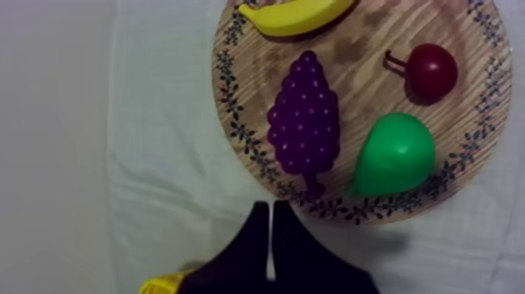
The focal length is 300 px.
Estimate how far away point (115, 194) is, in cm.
46.3
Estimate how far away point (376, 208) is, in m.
0.29
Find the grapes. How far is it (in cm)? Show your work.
Pixel: (305, 121)
Endpoints: (303, 53), (303, 177)
Size in pixels = 177 - 53 = 124 px
Actual size ≈ 12.0 cm
Distance = focal length × actual size / size in pixels = 300 × 12.0 / 124 = 29.0 cm
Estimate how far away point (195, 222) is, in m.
0.40
